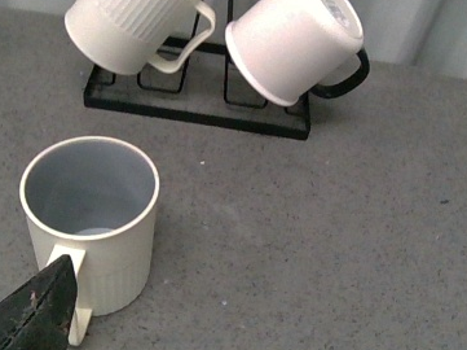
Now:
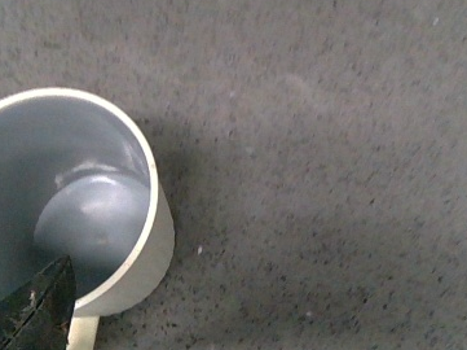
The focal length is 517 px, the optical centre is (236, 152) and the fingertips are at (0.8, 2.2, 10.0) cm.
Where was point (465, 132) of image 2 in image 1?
[347, 224]
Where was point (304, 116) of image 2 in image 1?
[241, 207]
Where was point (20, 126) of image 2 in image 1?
[67, 165]
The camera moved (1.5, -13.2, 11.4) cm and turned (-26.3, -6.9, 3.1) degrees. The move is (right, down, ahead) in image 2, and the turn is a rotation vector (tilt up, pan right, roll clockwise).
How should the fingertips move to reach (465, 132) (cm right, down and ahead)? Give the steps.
In image 1: (347, 224)
Lens distortion: small
Without the rotation = (347, 224) rotated by (26.3, 6.9, -3.1) degrees = (419, -30)
Disparity in y = -30 − 132 = -162 px
Pixels from centre = -30 − 152 = -182 px
Depth = (focal length × move down − pixels from centre × move ahead) / disparity = (517 × (-13.2) − (-182) × 11.4) / (-162) = (-6824.4 − (-2074.8)) / (-162) = -4749.6 / (-162) = 29.3 cm
Right of the camera = (x − centre x) × depth / focal length = (465 − 236) × 29.3 / 517 = 13.0 cm
Down from the camera = (y − centre y) × depth / focal length = (132 − 152) × 29.3 / 517 = -1.1 cm
From the fingertips = (right, down, depth) − fingertips = (13.0, -1.1, 29.3) − (0.8, 2.2, 10.0) = (12.2, -3.3, 19.3) cm
Would closing now pinch that exact spot? no
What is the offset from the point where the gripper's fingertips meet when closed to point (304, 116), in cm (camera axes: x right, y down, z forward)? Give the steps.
In image 1: (241, 207)
Lens distortion: small
Without the rotation = (241, 207) rotated by (26.3, 6.9, -3.1) degrees = (303, -42)
Disparity in y = -42 − 116 = -158 px
Pixels from centre = -42 − 152 = -194 px
Depth = (focal length × move down − pixels from centre × move ahead) / disparity = (517 × (-13.2) − (-194) × 11.4) / (-158) = (-6824.4 − (-2211.6)) / (-158) = -4612.8 / (-158) = 29.2 cm
Right of the camera = (x − centre x) × depth / focal length = (304 − 236) × 29.2 / 517 = 3.8 cm
Down from the camera = (y − centre y) × depth / focal length = (116 − 152) × 29.2 / 517 = -2.0 cm
From the fingertips = (right, down, depth) − fingertips = (3.8, -2.0, 29.2) − (0.8, 2.2, 10.0) = (3.0, -4.2, 19.2) cm
Would closing now pinch that exact spot? no
